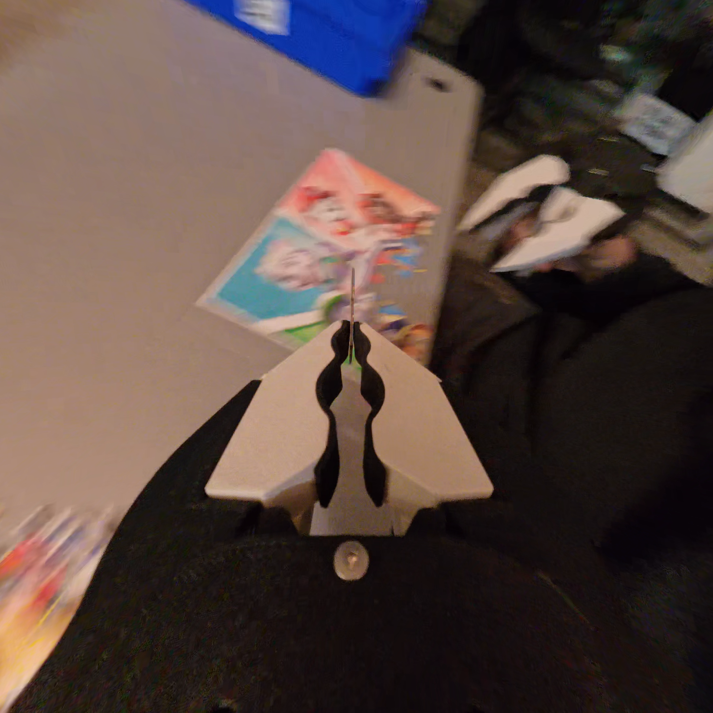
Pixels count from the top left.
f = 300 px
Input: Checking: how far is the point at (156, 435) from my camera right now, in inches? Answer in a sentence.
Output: Seen from the camera, the point at (156, 435) lies at a depth of 6.9 inches.
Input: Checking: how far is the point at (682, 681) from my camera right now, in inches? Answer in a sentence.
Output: Seen from the camera, the point at (682, 681) lies at a depth of 5.8 inches.
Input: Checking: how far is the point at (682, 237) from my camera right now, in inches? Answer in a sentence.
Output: Seen from the camera, the point at (682, 237) lies at a depth of 85.1 inches.
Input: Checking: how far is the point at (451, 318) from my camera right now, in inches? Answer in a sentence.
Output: Seen from the camera, the point at (451, 318) lies at a depth of 14.6 inches.
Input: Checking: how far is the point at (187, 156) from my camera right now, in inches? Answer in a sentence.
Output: Seen from the camera, the point at (187, 156) lies at a depth of 10.3 inches.
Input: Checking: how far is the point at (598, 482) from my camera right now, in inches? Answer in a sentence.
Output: Seen from the camera, the point at (598, 482) lies at a depth of 7.9 inches.
